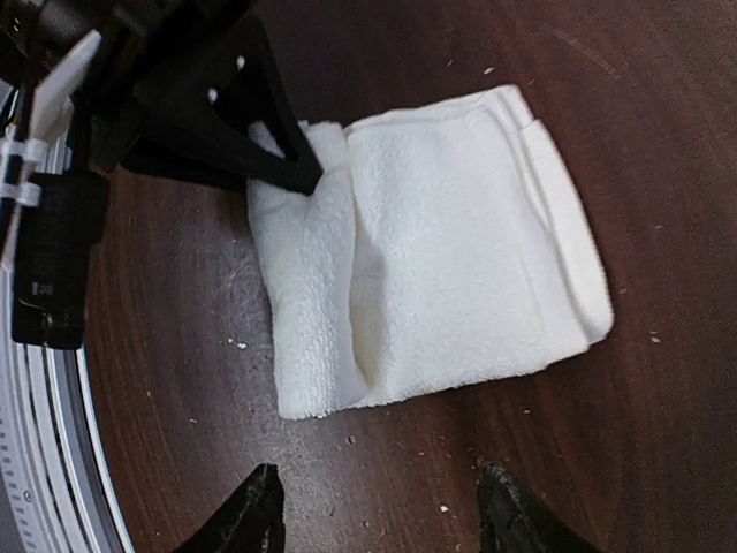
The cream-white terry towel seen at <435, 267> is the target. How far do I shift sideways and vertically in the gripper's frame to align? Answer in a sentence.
The sideways and vertical offset from the gripper's axis to the cream-white terry towel seen at <435, 267> is 2.3 cm right and 2.8 cm up.
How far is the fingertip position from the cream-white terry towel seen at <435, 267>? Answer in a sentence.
The distance separating the cream-white terry towel seen at <435, 267> from the fingertips is 8.7 cm.
